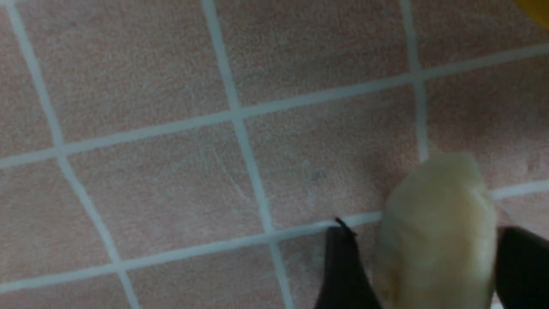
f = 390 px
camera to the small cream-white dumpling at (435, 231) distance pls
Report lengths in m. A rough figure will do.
Somewhere near 0.10 m.
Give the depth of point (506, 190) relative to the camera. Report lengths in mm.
113 mm, roughly.
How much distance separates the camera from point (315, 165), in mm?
Roughly 108 mm from the viewpoint.
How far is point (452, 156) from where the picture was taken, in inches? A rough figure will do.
I'd say 4 in.
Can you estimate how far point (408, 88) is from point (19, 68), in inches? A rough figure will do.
Roughly 4 in in a straight line.
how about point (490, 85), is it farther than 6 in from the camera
no
